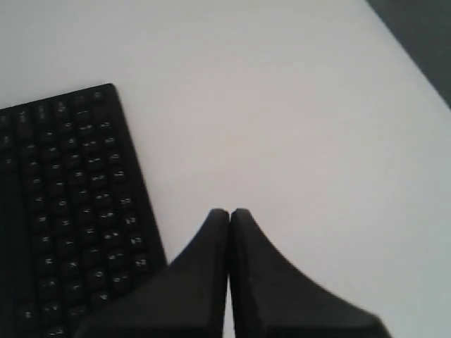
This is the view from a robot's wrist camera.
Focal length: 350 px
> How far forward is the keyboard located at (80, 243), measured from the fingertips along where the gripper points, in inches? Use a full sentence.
The approach depth from the fingertips to the keyboard located at (80, 243) is about 6.3 inches.
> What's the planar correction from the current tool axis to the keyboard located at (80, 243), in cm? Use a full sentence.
To center the keyboard located at (80, 243) on the tool axis, the gripper moves 12.6 centimeters to the left and 10.6 centimeters down.
